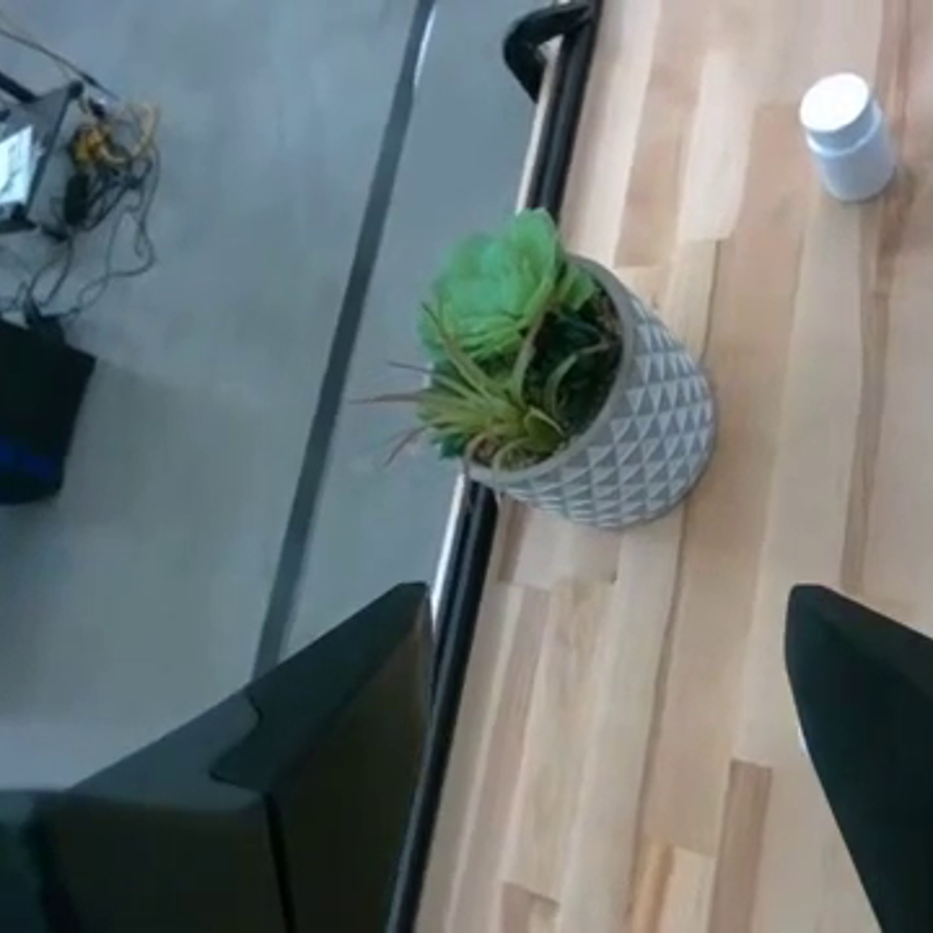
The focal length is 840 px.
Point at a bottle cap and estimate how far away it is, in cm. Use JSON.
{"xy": [835, 107], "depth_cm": 45.4}
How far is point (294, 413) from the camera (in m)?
2.037
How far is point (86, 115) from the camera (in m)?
2.862
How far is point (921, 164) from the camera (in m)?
0.493
